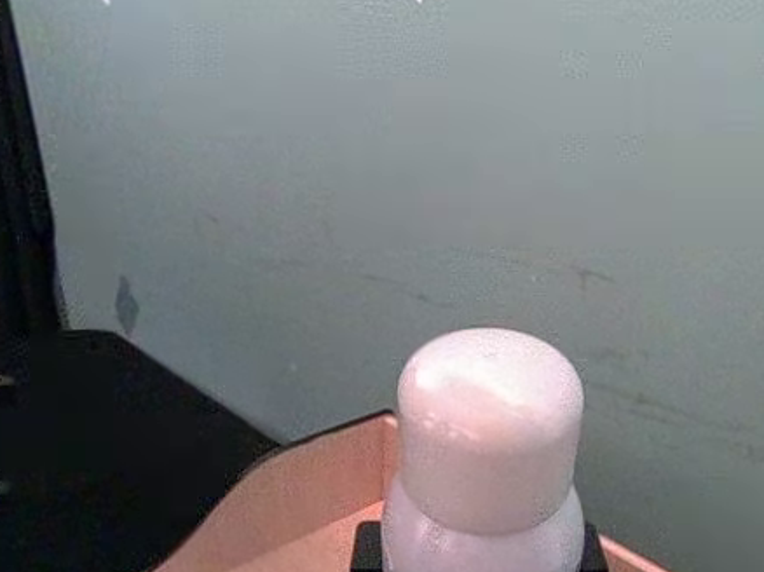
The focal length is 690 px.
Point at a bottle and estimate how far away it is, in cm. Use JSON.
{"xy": [480, 517], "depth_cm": 11.8}
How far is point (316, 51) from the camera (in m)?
0.472
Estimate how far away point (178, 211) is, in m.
0.666
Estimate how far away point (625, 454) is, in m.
0.372
